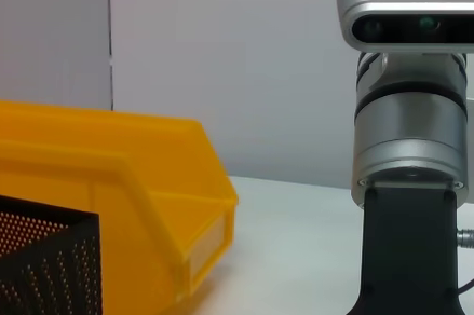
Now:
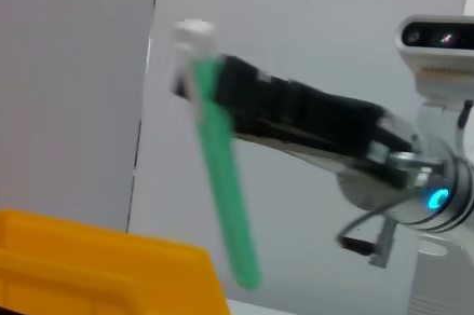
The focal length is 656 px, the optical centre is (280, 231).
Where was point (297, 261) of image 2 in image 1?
[293, 129]
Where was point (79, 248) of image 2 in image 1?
[65, 131]
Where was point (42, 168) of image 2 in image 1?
[13, 52]
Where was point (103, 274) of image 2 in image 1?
[94, 152]
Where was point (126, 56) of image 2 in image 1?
out of view
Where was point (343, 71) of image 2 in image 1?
out of view
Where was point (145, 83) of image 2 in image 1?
out of view
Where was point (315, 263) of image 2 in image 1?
[312, 129]
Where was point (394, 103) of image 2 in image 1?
out of view
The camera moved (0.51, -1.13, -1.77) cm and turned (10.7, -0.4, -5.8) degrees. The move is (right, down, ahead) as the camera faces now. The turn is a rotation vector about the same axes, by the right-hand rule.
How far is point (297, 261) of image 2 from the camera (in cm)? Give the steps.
Same point in image 1: (293, 129)
Lens distortion: small
Corrected for the turn = (293, 129) rotated by (-10.7, 0.4, 5.8) degrees = (301, 254)
Parallax in y = 254 - 261 = -7 px, too small to triangulate
Depth ~ 91.6 cm
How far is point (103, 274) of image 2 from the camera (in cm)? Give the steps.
Same point in image 1: (94, 152)
Lens distortion: small
Corrected for the turn = (94, 152) rotated by (-10.7, 0.4, 5.8) degrees = (103, 257)
Parallax in y = 257 - 274 = -17 px
Pixels from centre = 257 - 231 = 26 px
Depth = (focal length * move down - pixels from centre * move ahead) / parallax = (656 * (-1.13) - 26 * (-1.77)) / (-17) = (-741.28 - (-46.02)) / (-17) = -695.26 / (-17) = 40.9 cm
